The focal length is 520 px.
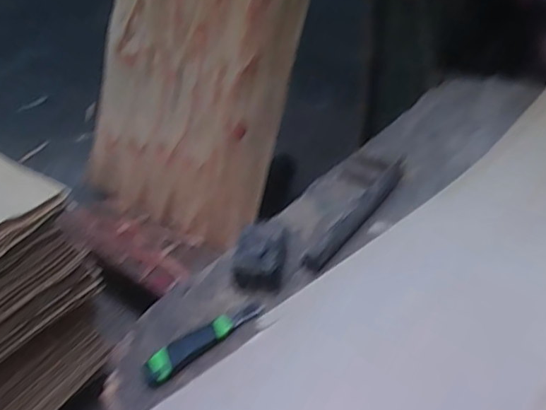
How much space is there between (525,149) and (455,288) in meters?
0.40

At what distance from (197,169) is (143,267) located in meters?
0.43

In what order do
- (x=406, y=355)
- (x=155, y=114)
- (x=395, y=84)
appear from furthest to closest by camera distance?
(x=155, y=114) > (x=395, y=84) > (x=406, y=355)

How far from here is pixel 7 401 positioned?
1.18 meters

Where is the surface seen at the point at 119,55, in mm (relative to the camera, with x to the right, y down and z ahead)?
(-603, -586, 1946)

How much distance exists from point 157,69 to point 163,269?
759 mm

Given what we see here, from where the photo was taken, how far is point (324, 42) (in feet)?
7.32

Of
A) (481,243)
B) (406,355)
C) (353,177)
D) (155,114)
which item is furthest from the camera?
(155,114)

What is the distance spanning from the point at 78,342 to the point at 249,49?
1052 millimetres

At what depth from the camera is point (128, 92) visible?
6.490ft

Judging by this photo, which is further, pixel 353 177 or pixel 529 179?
pixel 353 177

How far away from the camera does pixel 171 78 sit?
1.85 meters

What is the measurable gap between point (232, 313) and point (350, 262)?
0.23 meters

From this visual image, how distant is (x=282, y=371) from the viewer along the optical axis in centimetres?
52.9

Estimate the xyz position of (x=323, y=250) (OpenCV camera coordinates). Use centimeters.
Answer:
(8.1, 7.4, 86.7)

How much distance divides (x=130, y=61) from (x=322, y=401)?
5.666 feet

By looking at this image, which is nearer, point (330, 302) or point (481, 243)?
point (330, 302)

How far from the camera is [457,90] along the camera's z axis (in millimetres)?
1228

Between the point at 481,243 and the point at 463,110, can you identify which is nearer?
the point at 481,243

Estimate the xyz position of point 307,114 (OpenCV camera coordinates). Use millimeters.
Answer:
(155, -417, 2356)

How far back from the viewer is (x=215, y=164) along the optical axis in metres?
1.85

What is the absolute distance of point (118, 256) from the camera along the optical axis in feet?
5.36

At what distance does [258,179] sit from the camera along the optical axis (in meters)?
1.85
